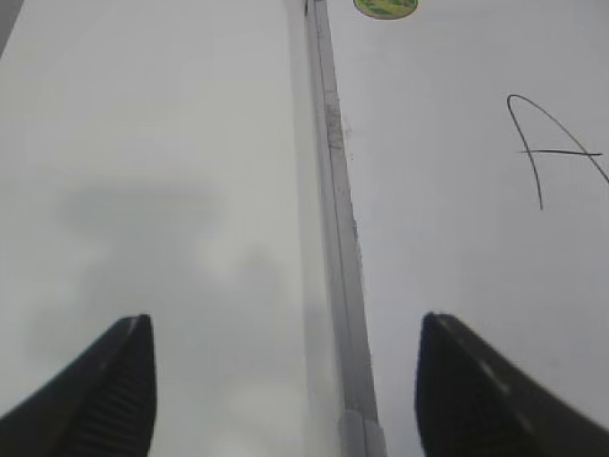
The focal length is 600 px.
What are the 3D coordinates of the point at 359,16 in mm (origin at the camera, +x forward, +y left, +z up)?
(547, -50, 193)

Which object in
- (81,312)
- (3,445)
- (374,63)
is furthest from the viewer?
(374,63)

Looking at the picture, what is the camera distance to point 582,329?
0.374 metres

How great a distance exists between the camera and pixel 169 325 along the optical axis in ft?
1.191

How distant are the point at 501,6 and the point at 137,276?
41.3 centimetres

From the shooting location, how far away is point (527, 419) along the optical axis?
0.273ft

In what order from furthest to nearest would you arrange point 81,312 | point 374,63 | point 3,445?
point 374,63
point 81,312
point 3,445

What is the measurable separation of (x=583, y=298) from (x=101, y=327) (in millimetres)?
294

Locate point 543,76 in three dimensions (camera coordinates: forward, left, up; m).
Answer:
(0.506, -0.196, 0.125)

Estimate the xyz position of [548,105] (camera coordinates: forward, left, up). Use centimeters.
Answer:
(48.6, -19.1, 9.7)

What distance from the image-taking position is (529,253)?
0.404m

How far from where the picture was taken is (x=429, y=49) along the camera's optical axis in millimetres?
522

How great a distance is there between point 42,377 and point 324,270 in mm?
177

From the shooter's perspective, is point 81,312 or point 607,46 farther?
point 607,46

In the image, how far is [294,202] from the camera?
42.1cm

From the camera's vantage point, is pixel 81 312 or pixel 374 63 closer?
pixel 81 312

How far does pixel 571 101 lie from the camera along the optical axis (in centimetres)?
48.9

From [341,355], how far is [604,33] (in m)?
0.391

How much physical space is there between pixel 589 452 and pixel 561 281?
1.119ft

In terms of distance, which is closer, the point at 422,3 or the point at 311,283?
the point at 311,283

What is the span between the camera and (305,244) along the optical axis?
1.316 feet

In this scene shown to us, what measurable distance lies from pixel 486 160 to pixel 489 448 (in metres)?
0.385

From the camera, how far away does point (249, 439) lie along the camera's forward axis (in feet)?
1.074
